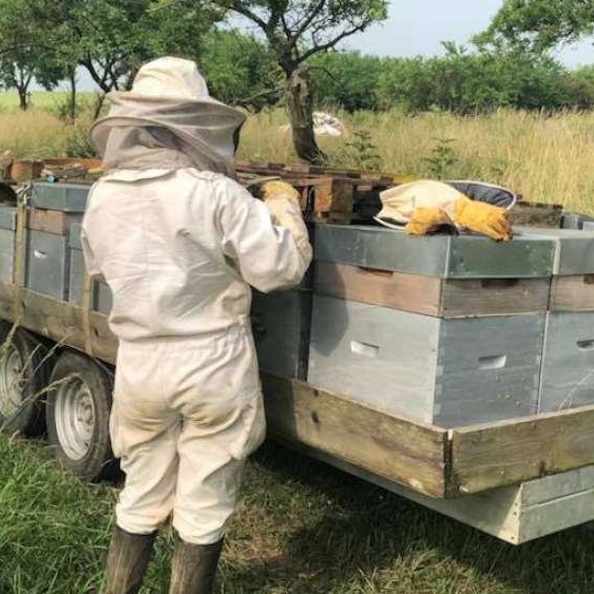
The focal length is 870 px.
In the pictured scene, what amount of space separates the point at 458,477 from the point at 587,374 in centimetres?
75

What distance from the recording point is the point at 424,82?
39.4 metres

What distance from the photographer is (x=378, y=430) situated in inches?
106

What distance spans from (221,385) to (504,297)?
0.95 metres

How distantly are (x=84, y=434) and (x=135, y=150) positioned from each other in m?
2.27

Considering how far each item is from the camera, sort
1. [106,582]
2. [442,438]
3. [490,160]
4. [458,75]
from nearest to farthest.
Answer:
[442,438], [106,582], [490,160], [458,75]

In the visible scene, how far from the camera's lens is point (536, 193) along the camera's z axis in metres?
8.74

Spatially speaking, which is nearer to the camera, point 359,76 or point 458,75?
point 458,75

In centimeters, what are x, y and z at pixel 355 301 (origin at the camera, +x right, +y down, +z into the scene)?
(20, 1, 292)

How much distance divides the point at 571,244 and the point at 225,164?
1.19 meters

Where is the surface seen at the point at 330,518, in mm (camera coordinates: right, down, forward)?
(166, 1089, 4230)

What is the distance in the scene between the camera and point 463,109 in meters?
17.1

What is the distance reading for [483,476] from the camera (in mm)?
2536

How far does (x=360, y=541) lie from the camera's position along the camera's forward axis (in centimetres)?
397

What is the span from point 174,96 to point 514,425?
1.53 m

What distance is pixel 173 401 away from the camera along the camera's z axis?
286 centimetres

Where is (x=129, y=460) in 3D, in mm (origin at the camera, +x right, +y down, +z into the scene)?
(-597, 582, 3078)

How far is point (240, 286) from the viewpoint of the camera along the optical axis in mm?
2919

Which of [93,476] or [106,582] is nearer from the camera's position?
[106,582]

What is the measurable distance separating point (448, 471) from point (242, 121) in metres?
1.38

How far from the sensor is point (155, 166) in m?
2.89

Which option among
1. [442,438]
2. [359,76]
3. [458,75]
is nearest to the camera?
[442,438]

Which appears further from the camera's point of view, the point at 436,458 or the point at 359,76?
the point at 359,76
